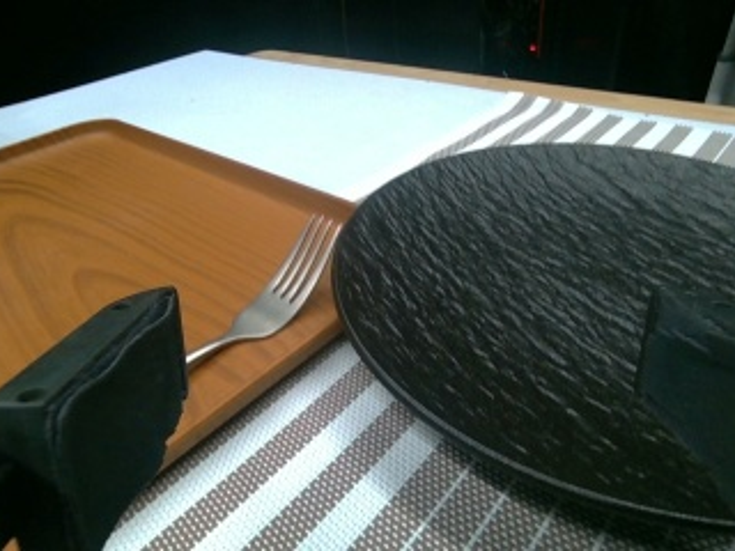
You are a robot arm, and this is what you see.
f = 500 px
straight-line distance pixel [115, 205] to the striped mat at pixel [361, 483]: 25.8 centimetres
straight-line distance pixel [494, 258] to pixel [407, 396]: 9.3 centimetres
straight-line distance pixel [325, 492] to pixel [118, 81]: 61.0 centimetres
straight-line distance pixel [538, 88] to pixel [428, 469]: 41.5 centimetres
